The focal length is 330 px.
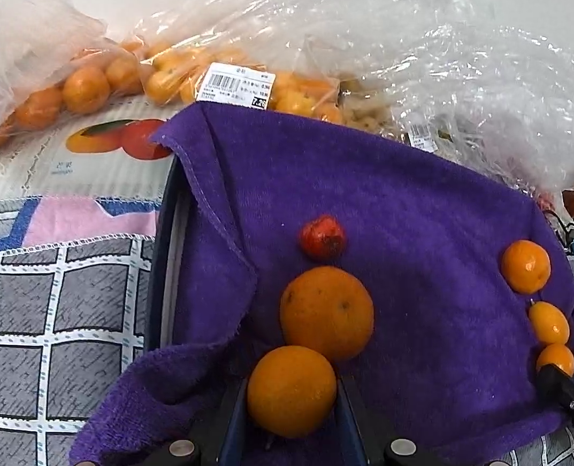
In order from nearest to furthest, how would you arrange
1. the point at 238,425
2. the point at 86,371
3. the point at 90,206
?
1. the point at 238,425
2. the point at 86,371
3. the point at 90,206

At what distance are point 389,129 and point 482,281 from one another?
0.452 feet

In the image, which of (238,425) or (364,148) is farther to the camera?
(364,148)

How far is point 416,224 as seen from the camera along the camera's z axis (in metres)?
0.224

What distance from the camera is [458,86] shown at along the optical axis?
0.765ft

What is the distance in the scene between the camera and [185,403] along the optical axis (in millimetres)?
90

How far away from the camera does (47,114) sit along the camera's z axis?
0.192 meters

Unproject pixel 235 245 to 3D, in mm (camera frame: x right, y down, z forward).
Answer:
(-24, 5, 154)

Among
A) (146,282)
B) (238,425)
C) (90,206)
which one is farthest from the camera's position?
(90,206)

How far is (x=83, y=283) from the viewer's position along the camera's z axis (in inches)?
5.19

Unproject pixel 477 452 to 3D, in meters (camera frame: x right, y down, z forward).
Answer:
(0.085, 0.091, 0.101)

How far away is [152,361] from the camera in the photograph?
0.281 feet

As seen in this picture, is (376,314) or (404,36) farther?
(404,36)

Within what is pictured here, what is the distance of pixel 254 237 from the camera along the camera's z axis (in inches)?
6.81

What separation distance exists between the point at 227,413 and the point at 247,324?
0.056 meters

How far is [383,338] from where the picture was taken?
0.513 ft

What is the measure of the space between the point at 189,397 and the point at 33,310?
0.303 ft

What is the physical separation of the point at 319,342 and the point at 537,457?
7.39 inches

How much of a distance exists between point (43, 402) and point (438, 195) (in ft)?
0.936

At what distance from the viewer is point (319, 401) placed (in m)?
0.095

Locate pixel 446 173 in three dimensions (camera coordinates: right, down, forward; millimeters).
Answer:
(125, -52, 239)

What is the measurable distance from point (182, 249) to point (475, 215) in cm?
23.7

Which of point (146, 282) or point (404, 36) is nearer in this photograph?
point (146, 282)
